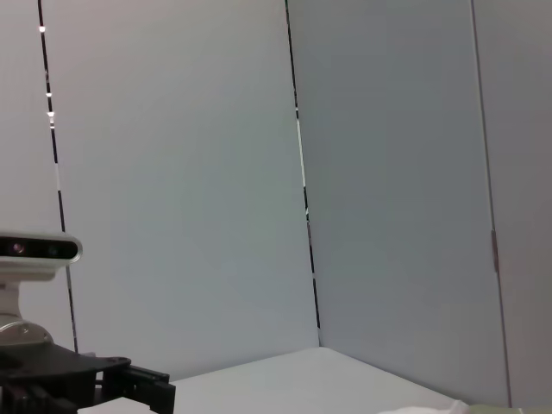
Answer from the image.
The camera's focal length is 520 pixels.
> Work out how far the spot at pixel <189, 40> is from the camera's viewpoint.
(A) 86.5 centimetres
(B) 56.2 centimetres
(A) 86.5 centimetres
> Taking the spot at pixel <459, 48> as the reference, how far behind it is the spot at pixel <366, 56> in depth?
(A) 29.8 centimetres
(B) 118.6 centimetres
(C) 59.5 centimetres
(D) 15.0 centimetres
(D) 15.0 centimetres
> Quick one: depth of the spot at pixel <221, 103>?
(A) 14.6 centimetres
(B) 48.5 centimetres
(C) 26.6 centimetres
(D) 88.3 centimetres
(D) 88.3 centimetres
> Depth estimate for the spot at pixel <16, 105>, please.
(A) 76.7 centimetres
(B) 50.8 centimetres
(A) 76.7 centimetres
